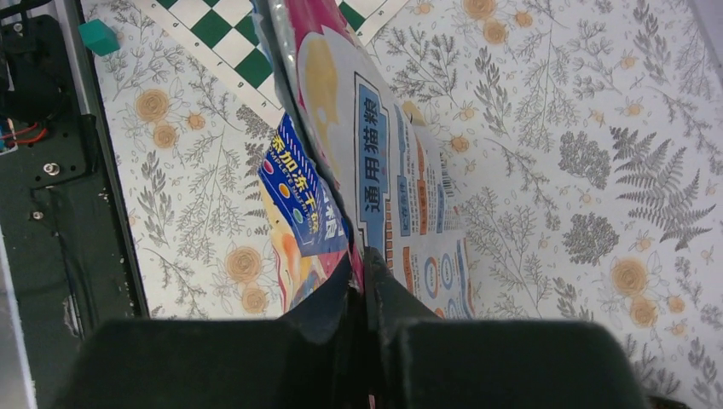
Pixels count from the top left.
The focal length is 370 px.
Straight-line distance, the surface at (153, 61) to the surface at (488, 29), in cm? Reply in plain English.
Somewhere around 40 cm.
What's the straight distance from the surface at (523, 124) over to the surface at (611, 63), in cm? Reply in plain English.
Close to 13 cm.
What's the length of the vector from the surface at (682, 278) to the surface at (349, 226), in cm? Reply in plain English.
About 46 cm apart.
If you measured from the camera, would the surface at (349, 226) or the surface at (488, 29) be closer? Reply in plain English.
The surface at (349, 226) is closer to the camera.
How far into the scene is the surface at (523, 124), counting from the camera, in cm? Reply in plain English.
Close to 42 cm.
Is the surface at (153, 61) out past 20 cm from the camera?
yes
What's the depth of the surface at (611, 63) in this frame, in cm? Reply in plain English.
Roughly 43 cm.
